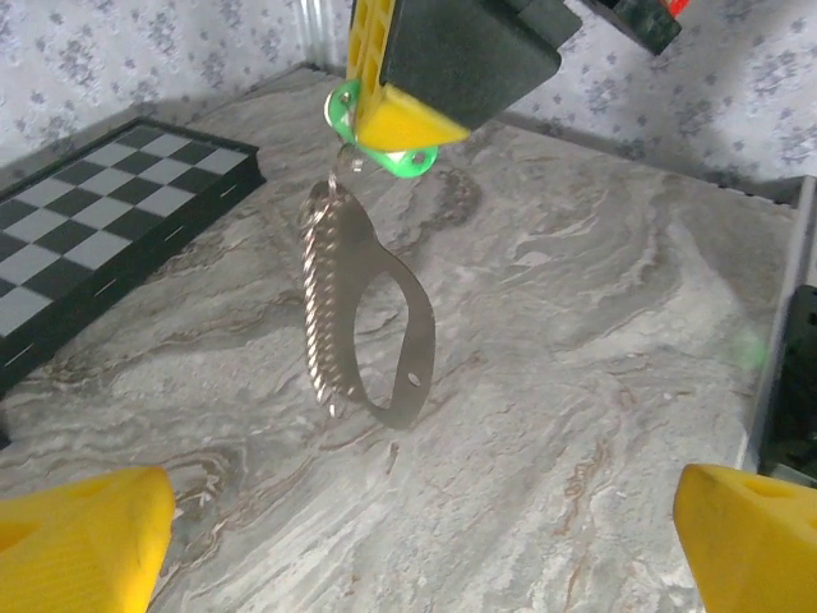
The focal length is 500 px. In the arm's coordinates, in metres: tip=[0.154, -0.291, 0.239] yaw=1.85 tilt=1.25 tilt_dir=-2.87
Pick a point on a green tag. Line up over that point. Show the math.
Green tag: at (406, 165)
Where the gripper would land: below the image
Gap right in the image ≈ -0.005 m
Gap up in the image ≈ 0.131 m
Image right, in the arm's axes = (cos(yaw), sin(yaw)) = (cos(1.85), sin(1.85)) = (-0.276, 0.961)
Image up, in the arm's axes = (-sin(yaw), cos(yaw)) = (-0.961, -0.276)
Move = gap right * image right + gap up * image up = -0.005 * (-0.276, 0.961) + 0.131 * (-0.961, -0.276) = (-0.125, -0.041) m
Goal = tip + move = (0.154, -0.291) + (-0.125, -0.041) = (0.029, -0.332) m
Length of the move = sqrt((-0.125)^2 + (-0.041)^2) = 0.132 m
Already lined up (within 0.02 m)? 0.132 >= 0.02, so no
